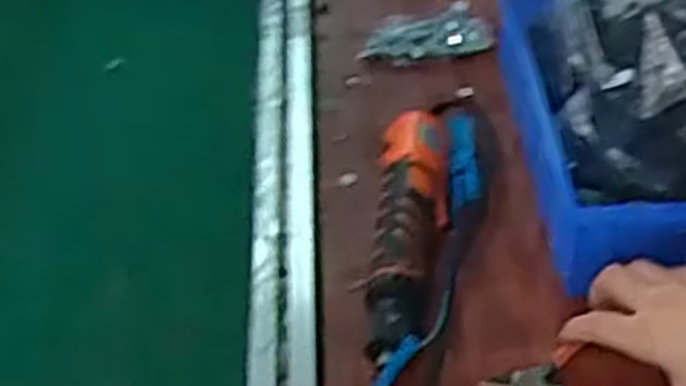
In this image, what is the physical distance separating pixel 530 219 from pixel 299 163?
176 millimetres

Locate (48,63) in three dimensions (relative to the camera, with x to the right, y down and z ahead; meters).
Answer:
(-0.236, -0.104, 0.881)

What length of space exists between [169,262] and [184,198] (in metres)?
0.06

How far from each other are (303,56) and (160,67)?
0.12 m

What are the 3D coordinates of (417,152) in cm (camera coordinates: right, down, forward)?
(5.4, -2.9, 77.0)

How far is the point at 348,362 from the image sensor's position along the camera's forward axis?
0.67 m

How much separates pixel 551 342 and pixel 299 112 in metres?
0.27

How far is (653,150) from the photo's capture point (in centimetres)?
66.7

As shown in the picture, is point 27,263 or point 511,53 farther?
point 511,53

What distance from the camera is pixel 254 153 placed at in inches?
31.80

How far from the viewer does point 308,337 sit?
0.68 meters

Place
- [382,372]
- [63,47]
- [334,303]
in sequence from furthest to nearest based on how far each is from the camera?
1. [63,47]
2. [334,303]
3. [382,372]

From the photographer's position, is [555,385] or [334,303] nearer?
[555,385]

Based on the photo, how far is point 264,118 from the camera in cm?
81.5

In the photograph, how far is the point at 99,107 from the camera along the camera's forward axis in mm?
853

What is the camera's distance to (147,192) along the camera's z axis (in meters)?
0.78

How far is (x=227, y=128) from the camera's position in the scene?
2.743ft

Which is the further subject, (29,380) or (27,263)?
(27,263)

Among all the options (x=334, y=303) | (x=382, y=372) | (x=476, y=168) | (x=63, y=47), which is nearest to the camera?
(x=382, y=372)

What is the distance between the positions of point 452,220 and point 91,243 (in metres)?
0.25

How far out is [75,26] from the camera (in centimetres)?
91.0

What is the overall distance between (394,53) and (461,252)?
25.2 cm

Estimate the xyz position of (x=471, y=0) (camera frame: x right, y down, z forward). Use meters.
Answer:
(0.120, -0.178, 0.997)
